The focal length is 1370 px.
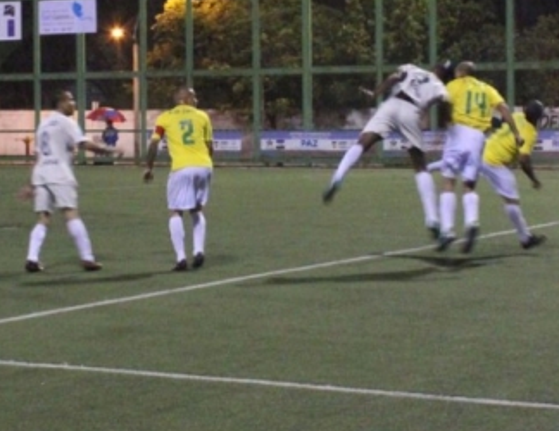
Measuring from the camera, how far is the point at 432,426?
7.09 metres

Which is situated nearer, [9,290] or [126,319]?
[126,319]

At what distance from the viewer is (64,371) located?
876 cm

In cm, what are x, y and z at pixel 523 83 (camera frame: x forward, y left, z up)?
(4178, -754, 406)

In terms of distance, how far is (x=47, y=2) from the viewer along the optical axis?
154ft

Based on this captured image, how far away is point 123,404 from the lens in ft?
25.5

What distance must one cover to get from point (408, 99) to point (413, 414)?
27.7 ft

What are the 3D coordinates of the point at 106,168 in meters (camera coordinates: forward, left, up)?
(42.21, 5.32, 1.47)

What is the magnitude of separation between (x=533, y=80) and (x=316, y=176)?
986cm

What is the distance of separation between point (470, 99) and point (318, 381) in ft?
25.7

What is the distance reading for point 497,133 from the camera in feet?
55.3

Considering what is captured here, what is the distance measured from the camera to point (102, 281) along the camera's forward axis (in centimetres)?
1342

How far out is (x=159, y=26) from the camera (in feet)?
186

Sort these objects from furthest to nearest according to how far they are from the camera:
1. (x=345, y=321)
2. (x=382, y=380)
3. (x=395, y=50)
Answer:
(x=395, y=50), (x=345, y=321), (x=382, y=380)

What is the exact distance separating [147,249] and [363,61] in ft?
93.7

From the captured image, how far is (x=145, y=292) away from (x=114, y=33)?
155 feet

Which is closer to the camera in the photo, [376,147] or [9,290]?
[9,290]

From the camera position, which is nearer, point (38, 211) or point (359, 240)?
point (38, 211)

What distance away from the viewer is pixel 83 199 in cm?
2729

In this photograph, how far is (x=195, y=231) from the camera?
1458 cm

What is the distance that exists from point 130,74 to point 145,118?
5.55ft

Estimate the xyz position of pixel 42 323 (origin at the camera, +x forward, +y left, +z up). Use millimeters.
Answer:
(10771, 1835, -830)

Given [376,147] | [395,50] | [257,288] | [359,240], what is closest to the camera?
[257,288]
